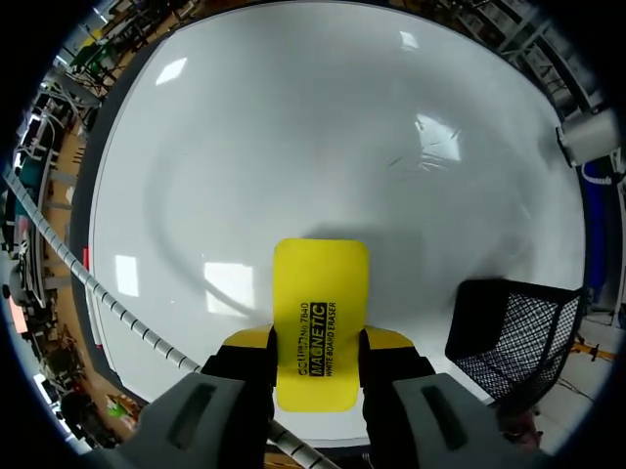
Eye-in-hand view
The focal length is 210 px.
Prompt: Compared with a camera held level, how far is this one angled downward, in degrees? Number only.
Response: 86

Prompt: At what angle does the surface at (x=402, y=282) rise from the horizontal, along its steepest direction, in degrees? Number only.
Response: 0

